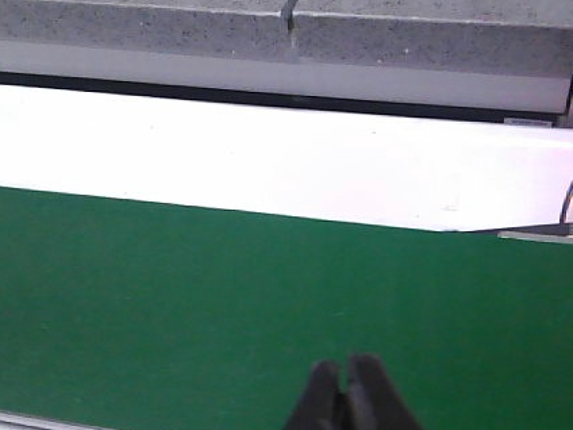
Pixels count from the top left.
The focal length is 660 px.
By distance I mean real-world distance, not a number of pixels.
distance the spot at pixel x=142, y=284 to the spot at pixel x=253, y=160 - 19.9 cm
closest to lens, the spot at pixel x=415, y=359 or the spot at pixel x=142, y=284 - The spot at pixel x=415, y=359
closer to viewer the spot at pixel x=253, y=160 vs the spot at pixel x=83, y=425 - The spot at pixel x=83, y=425
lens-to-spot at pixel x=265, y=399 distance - 31.7 cm
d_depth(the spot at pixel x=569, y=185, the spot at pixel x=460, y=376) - 17.1 cm
